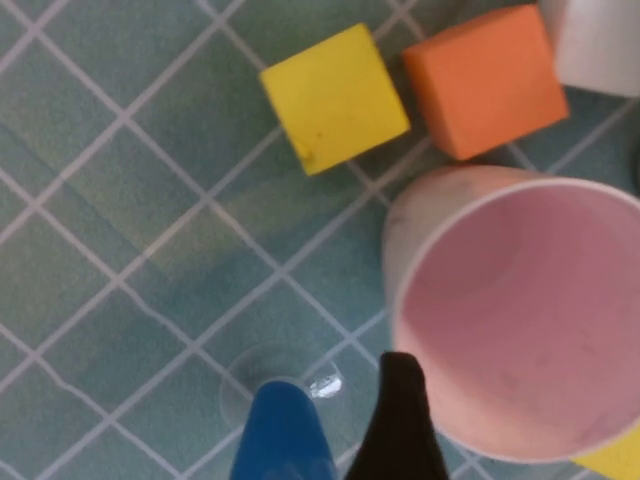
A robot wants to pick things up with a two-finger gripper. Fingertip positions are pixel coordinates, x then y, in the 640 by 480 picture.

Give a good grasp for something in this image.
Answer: [[301, 8], [364, 181]]

